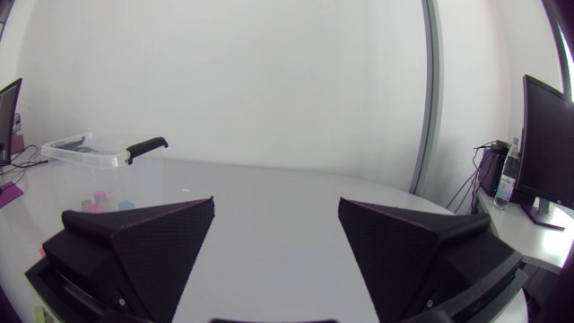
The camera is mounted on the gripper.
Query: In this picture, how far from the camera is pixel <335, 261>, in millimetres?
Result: Looks like 308 millimetres.
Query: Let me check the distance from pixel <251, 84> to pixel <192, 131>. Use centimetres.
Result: They're about 30.1 centimetres apart.
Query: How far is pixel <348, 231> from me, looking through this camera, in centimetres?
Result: The depth is 8.9 centimetres.
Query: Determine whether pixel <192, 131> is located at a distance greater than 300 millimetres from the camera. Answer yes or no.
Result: Yes.
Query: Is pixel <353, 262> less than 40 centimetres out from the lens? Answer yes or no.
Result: Yes.
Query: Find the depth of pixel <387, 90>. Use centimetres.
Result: 75.5 centimetres.
